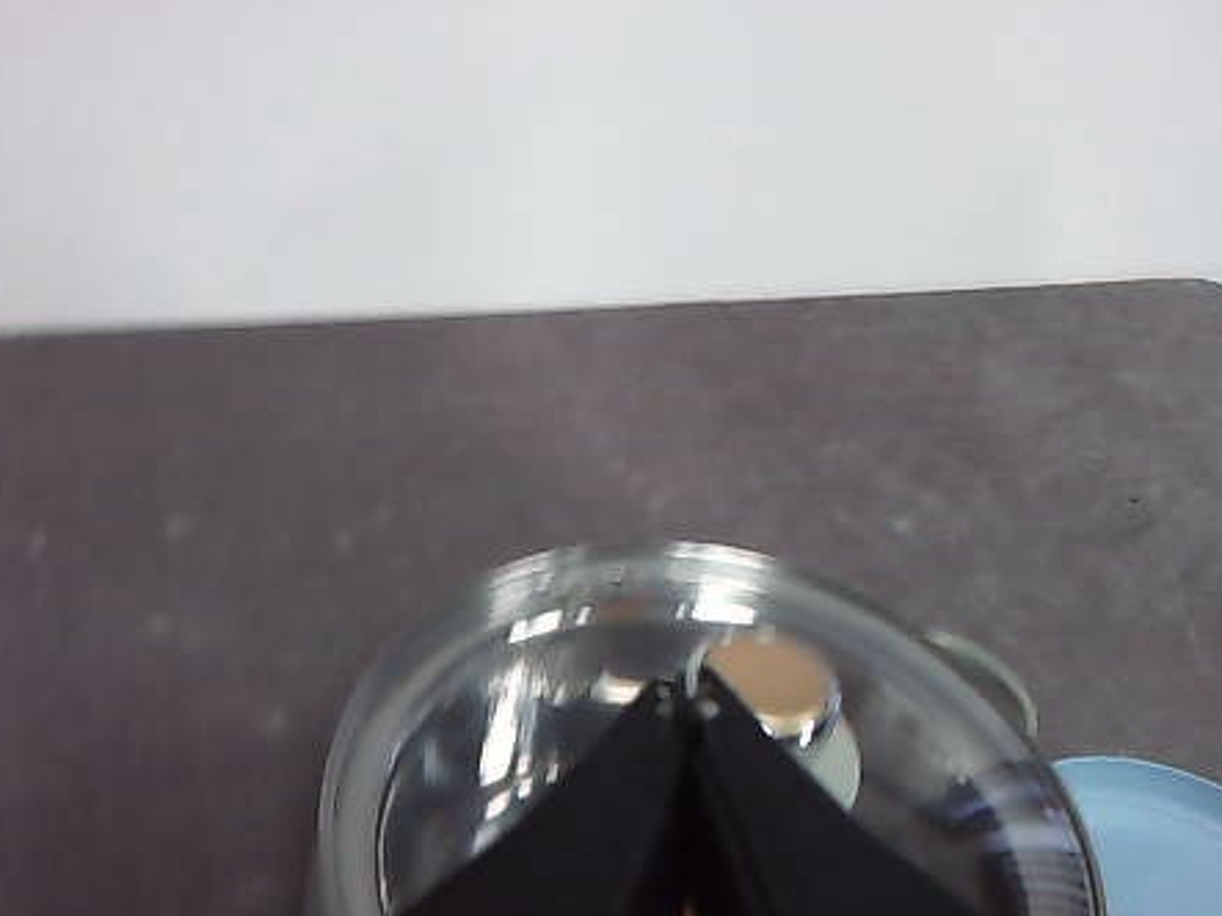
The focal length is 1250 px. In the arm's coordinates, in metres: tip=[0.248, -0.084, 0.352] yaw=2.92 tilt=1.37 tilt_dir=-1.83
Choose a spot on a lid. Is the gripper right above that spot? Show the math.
Lid: pixel (531, 735)
Going straight down, the gripper lands: below the image
Gap right in the image ≈ -0.014 m
Gap up in the image ≈ 0.231 m
Image right, in the arm's axes = (cos(yaw), sin(yaw)) = (cos(2.92), sin(2.92)) = (-0.976, 0.220)
Image up, in the arm's axes = (-sin(yaw), cos(yaw)) = (-0.220, -0.976)
Move = gap right · image right + gap up · image up = -0.014 · (-0.976, 0.220) + 0.231 · (-0.220, -0.976) = (-0.037, -0.229) m
Goal = tip + move = (0.248, -0.084) + (-0.037, -0.229) = (0.211, -0.313) m
Distance to move = √((-0.037)² + (-0.229)²) = 0.232 m
Lined up (within 0.02 m)? 0.232 ≥ 0.02, so no
